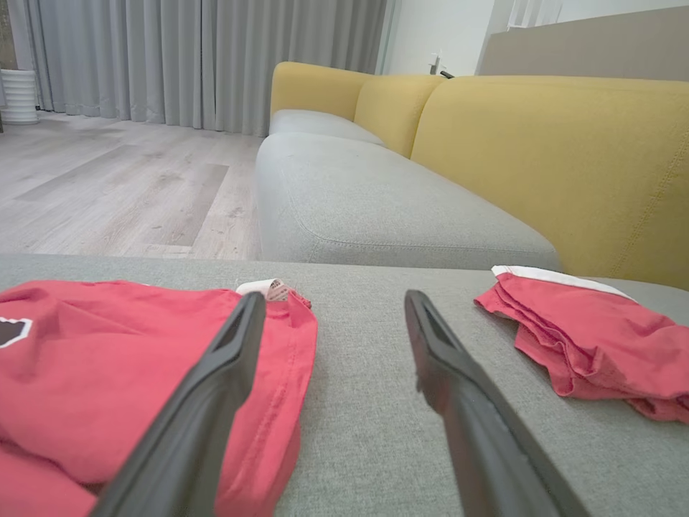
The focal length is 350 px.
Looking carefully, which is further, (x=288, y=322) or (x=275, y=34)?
(x=275, y=34)

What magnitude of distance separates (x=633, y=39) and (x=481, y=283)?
1087mm

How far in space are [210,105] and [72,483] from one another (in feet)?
11.871

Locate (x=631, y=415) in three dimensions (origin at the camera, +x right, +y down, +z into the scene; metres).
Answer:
(0.198, 0.108, 0.236)

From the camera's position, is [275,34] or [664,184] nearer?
[664,184]

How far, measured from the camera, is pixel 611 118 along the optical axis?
70.1 cm

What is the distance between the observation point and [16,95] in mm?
2238

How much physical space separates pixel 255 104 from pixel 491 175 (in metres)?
2.841

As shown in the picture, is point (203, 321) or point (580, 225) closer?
point (203, 321)

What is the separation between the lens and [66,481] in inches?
4.38

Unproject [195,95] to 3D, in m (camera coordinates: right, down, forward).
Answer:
(-1.339, -1.464, 3.149)

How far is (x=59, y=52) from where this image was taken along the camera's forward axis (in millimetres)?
2773

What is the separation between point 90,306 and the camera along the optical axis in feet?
0.737

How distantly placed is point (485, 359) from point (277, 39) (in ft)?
11.595

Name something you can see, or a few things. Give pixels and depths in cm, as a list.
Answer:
- folded garment (606, 345): 25.2 cm
- jersey (53, 358): 15.6 cm

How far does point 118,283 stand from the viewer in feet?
0.863

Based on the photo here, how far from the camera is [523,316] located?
0.285 meters

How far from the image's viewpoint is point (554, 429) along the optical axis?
21.4 centimetres
